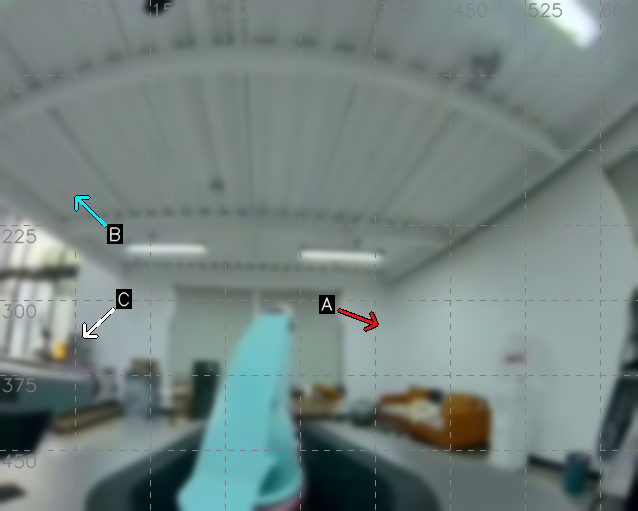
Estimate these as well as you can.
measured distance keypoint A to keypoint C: 574 cm.
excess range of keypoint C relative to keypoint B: 110 cm.
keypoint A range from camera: 463 cm.
